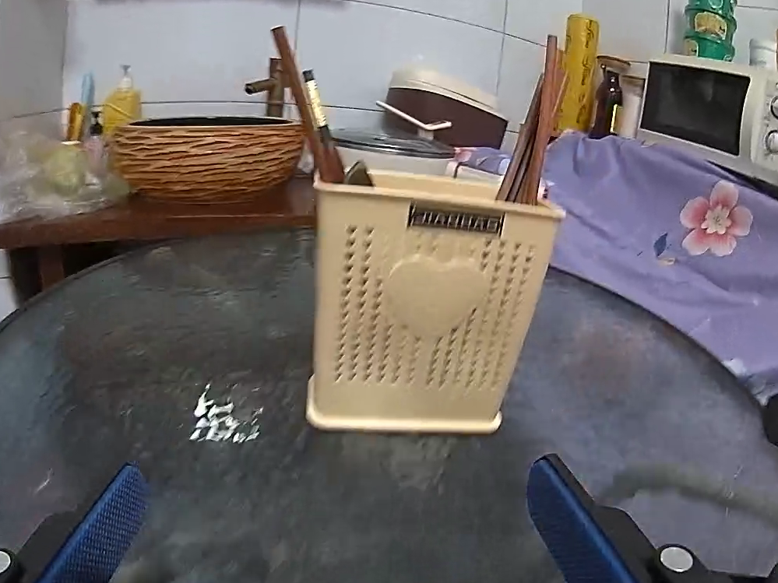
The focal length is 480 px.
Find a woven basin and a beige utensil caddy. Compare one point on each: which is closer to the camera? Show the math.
Woven basin: pixel (167, 157), depth ≈ 73.7 cm
Beige utensil caddy: pixel (431, 273), depth ≈ 25.8 cm
Depths: 25.8 < 73.7
Closer: beige utensil caddy
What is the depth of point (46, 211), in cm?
71.9
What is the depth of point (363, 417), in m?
0.310
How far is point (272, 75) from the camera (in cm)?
100.3
